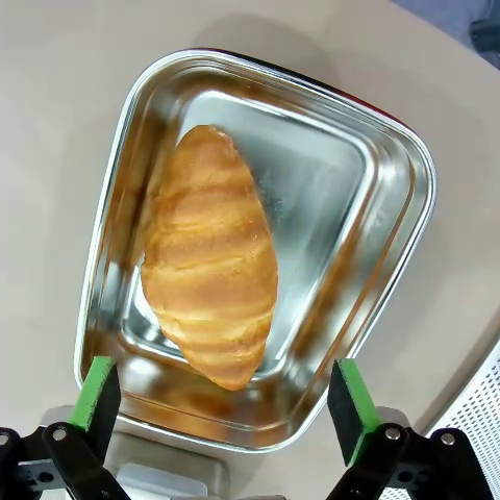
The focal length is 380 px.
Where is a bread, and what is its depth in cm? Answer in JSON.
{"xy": [209, 300], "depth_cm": 16.8}
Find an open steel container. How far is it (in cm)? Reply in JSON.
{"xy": [381, 199], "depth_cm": 17.3}
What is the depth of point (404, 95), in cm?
16.9
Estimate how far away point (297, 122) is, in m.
0.17
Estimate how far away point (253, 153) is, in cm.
18.4
